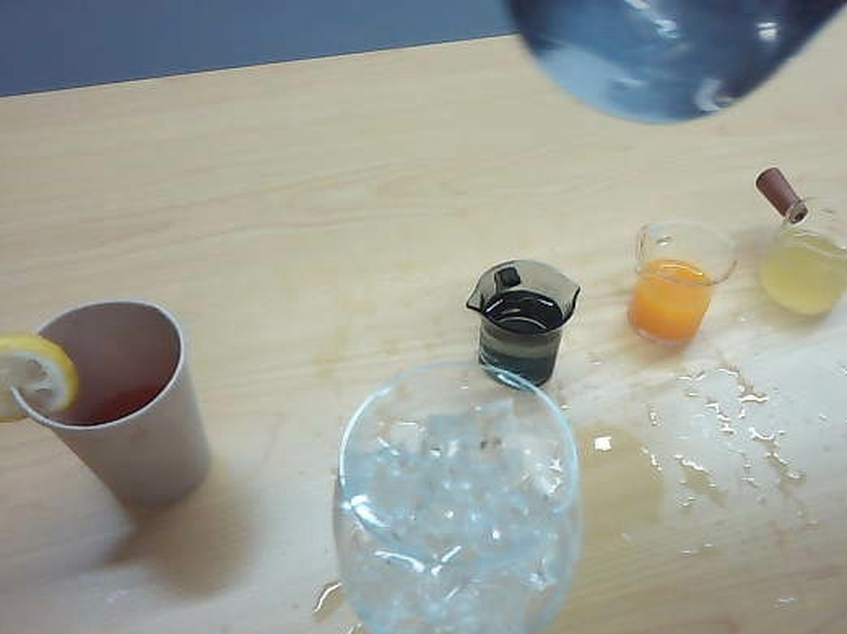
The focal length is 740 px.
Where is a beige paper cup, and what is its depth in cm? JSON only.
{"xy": [134, 429], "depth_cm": 32.9}
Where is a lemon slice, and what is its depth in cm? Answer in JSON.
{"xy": [30, 364], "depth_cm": 32.7}
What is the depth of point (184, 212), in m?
0.54
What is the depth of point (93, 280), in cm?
48.9
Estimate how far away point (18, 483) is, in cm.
39.9
